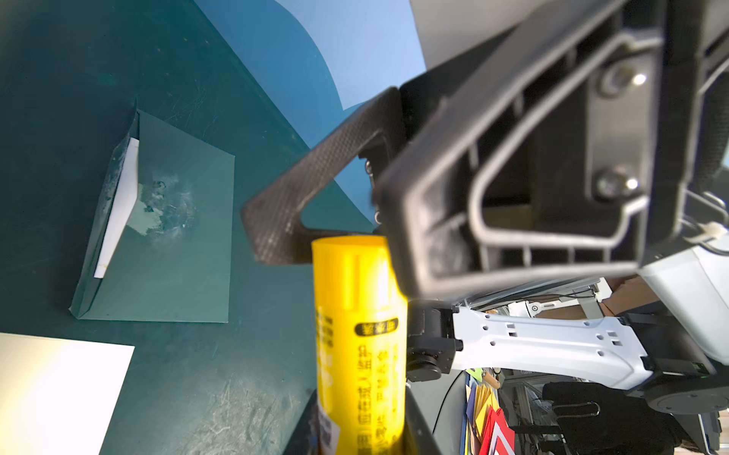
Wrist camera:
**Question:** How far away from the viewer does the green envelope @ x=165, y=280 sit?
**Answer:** Approximately 0.237 m

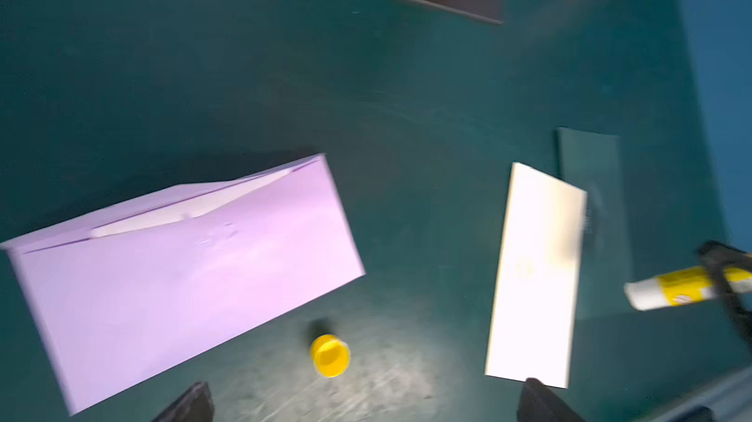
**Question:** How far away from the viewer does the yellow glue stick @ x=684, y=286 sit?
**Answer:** Approximately 0.264 m

